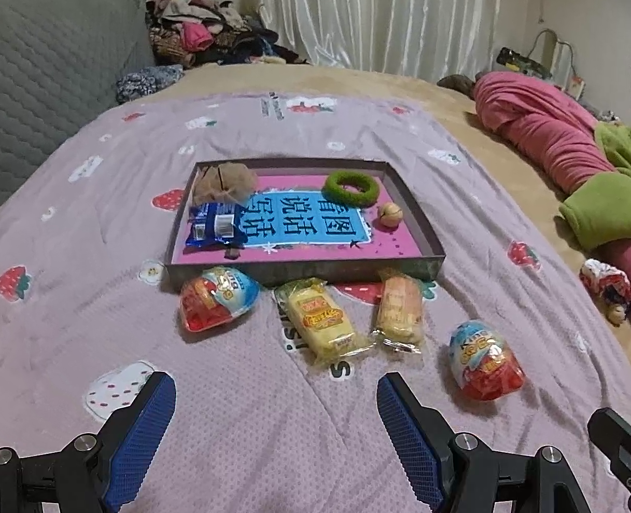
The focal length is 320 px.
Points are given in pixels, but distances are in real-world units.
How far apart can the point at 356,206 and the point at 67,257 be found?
0.40m

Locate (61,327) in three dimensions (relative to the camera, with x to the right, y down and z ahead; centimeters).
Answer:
(-25.9, 6.7, 24.8)

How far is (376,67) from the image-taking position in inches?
92.43

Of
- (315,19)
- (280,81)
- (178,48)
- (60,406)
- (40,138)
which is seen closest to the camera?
(60,406)

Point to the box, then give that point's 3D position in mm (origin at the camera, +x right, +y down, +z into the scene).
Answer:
[305,272], at (-10, 16, 327)

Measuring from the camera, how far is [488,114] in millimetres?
838

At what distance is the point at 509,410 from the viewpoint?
227 millimetres

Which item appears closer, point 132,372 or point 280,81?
point 132,372

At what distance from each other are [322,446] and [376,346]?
10.3 cm

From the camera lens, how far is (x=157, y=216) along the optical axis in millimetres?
403

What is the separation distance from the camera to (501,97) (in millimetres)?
766

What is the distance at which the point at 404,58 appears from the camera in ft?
7.67

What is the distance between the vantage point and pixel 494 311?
1.040 ft

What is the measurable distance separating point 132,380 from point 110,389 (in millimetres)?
22

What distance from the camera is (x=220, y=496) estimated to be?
165 mm

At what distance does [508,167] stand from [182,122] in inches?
31.09

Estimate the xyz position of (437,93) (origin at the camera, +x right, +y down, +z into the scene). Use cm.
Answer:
(57.4, -75.3, 126.3)

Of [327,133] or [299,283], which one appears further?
[327,133]
